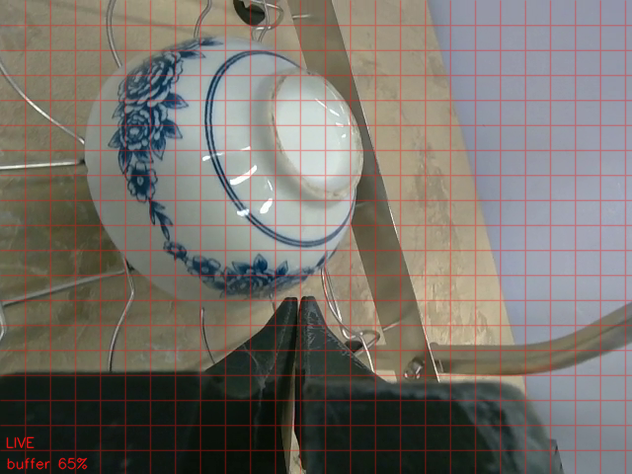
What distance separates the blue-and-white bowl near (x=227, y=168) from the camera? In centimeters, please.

roughly 11.8 centimetres

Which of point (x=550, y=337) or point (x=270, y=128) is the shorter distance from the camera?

point (x=270, y=128)

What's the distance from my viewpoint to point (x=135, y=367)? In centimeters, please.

roughly 17.8 centimetres

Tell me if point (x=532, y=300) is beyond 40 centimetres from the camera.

yes

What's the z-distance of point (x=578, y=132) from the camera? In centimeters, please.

roughly 49.6 centimetres

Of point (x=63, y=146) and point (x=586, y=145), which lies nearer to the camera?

point (x=63, y=146)

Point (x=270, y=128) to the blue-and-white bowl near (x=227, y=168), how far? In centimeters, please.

roughly 1.8 centimetres

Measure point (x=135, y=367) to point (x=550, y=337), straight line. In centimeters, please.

roughly 57.8 centimetres

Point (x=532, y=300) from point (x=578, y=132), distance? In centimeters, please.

roughly 24.1 centimetres

